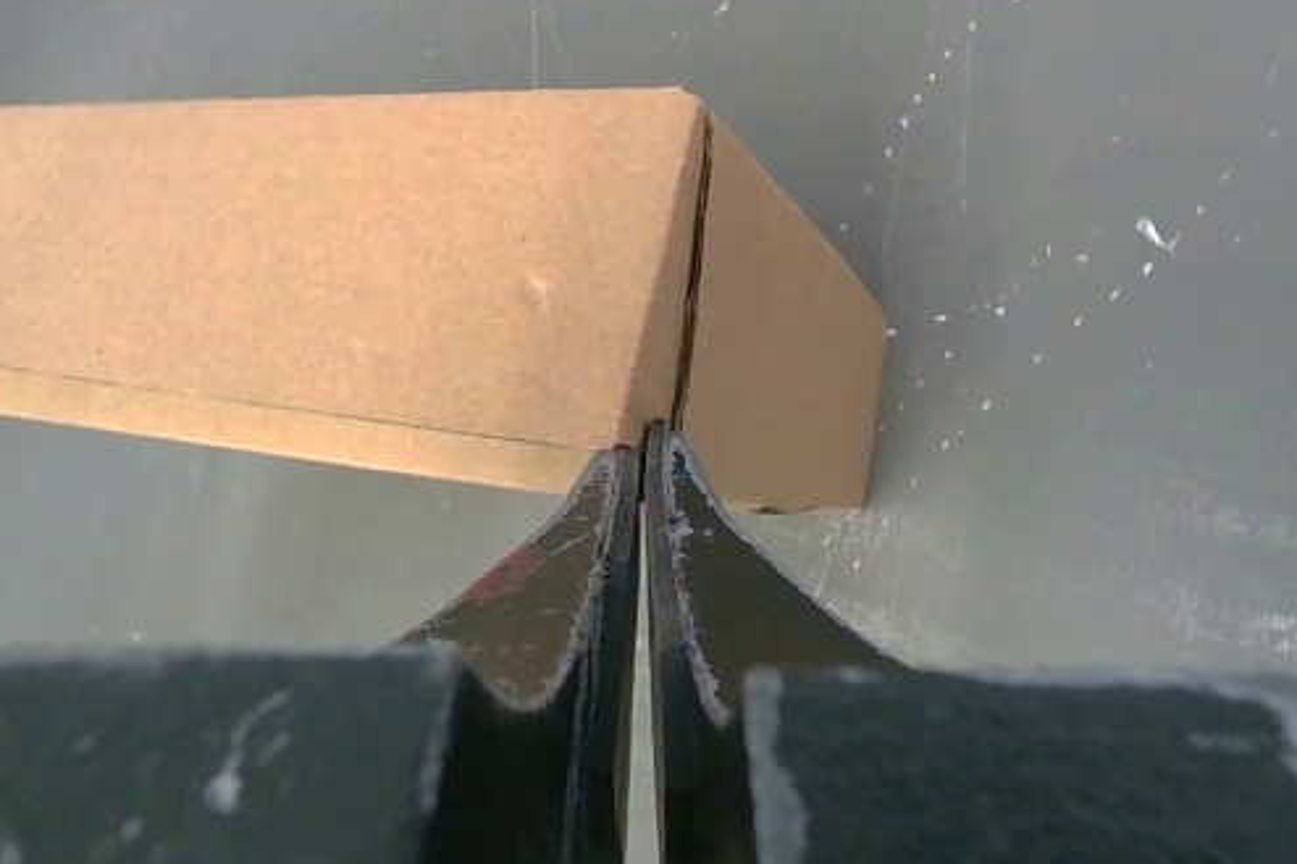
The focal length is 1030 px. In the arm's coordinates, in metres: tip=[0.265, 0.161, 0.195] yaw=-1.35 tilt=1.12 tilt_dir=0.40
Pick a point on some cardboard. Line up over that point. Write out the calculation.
Cardboard: at (424, 284)
Going straight down, the gripper lands at: (774, 481)
Offset right in the picture ≈ -0.036 m
Offset up in the picture ≈ 0.027 m
Picture right, in the arm's axes = (cos(yaw), sin(yaw)) = (cos(-1.35), sin(-1.35)) = (0.219, -0.976)
Picture up, in the arm's axes = (-sin(yaw), cos(yaw)) = (0.976, 0.219)
Move = offset right × picture right + offset up × picture up = -0.036 × (0.219, -0.976) + 0.027 × (0.976, 0.219) = (0.018, 0.041) m
Goal = tip + move = (0.265, 0.161) + (0.018, 0.041) = (0.283, 0.202) m
Length of the move = √(0.018² + 0.041²) = 0.045 m
Lined up before the move (within 0.02 m)? 0.045 ≥ 0.02, so no
